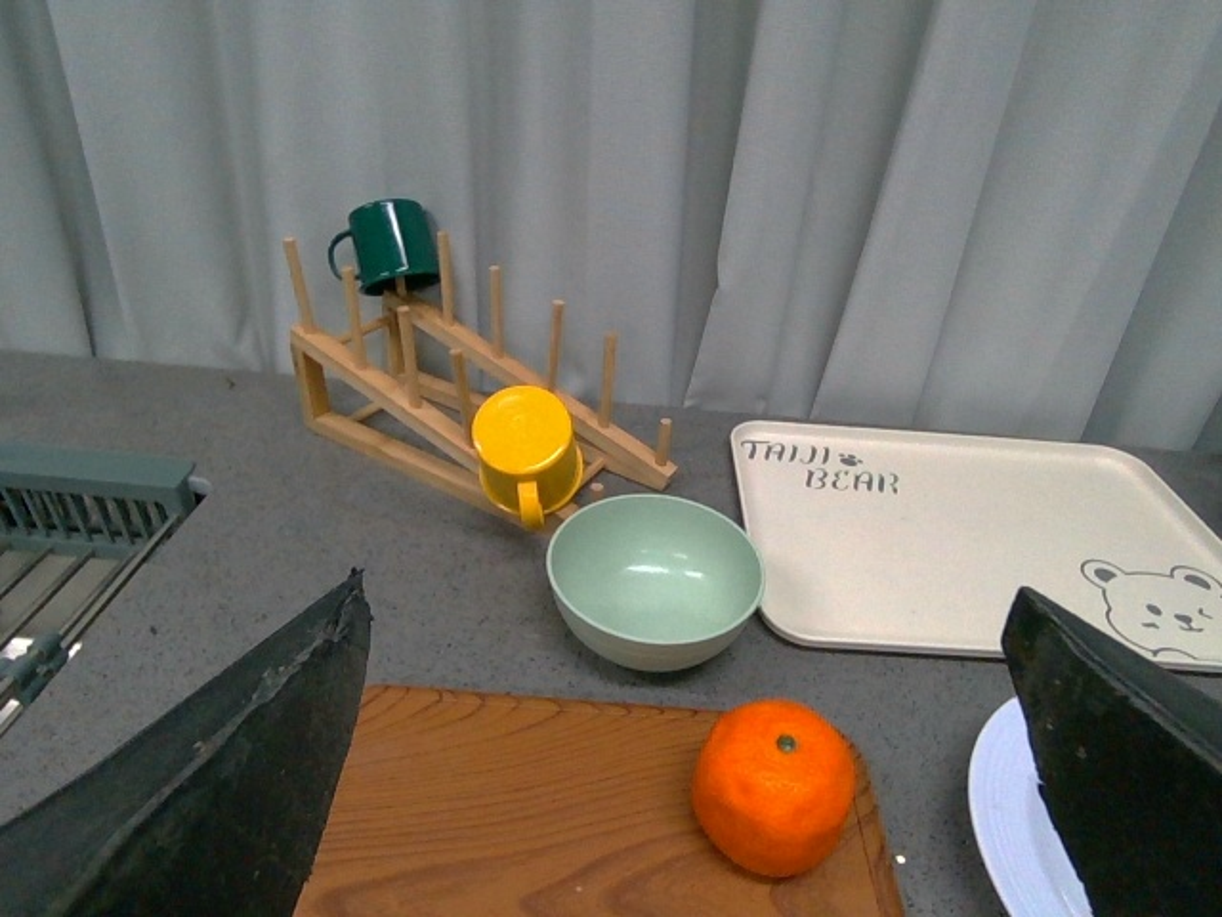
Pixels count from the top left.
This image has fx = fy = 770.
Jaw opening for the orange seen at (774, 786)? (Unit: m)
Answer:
~0.070 m.
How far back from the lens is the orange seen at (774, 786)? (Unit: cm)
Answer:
~32.9 cm.
